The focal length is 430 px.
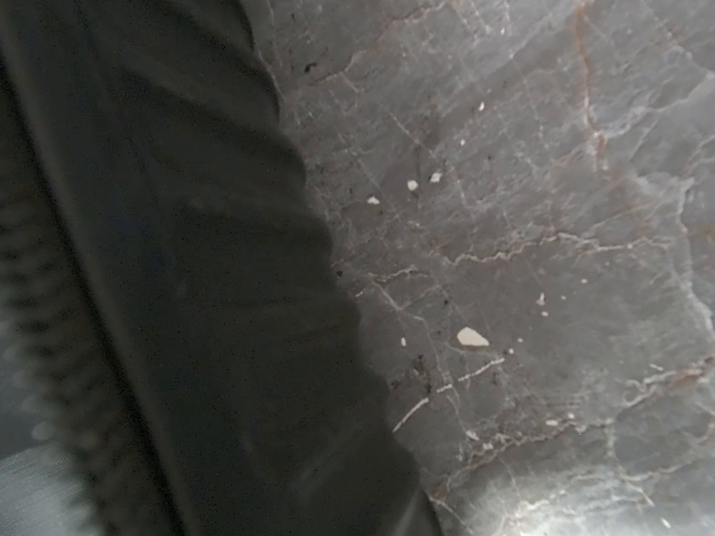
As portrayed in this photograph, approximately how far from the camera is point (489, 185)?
12.1 centimetres

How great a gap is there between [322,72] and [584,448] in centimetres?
13.2

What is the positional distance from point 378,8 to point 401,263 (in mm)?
72

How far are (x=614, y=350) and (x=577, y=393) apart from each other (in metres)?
0.01

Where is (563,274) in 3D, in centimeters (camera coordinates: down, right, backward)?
(0.1, 5.6, -11.1)

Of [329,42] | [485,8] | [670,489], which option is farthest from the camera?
[329,42]

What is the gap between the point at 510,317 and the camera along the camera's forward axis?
0.383 ft

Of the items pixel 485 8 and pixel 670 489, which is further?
pixel 485 8

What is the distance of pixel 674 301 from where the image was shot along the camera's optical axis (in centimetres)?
9.8

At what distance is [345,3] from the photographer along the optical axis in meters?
0.14

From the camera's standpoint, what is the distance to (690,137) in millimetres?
98

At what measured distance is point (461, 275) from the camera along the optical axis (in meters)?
0.12

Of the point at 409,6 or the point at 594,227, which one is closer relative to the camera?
the point at 594,227

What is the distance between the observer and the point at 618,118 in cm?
10.6

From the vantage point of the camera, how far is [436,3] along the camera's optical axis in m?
0.13

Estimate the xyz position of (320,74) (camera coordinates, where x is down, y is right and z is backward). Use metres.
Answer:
(-0.056, -0.010, -0.148)

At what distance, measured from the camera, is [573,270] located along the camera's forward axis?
0.11 m

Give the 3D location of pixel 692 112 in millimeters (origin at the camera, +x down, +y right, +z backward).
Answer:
(-37, 84, -98)

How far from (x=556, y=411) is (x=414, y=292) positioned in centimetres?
5.2

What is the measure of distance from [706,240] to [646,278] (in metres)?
0.02

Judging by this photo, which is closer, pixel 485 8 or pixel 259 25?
pixel 485 8

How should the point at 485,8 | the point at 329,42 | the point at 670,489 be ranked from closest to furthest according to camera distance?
the point at 670,489 < the point at 485,8 < the point at 329,42

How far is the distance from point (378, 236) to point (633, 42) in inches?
3.31
